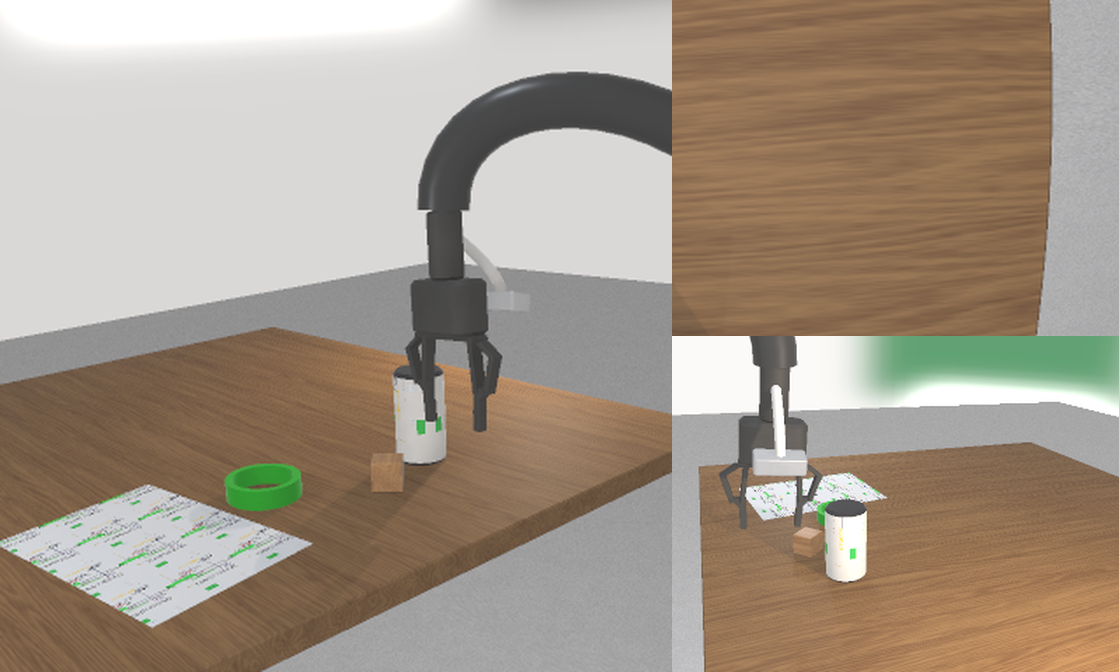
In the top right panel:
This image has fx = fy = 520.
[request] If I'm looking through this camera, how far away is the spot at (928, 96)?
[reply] The spot at (928, 96) sits about 20.8 centimeters away.
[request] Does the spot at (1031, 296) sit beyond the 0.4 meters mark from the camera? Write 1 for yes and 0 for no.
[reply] 0
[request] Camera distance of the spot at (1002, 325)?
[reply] Depth: 23.6 centimeters.
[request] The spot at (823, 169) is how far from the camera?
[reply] It's 20.4 centimeters away.
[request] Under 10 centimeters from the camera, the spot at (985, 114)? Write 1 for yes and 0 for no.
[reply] 0
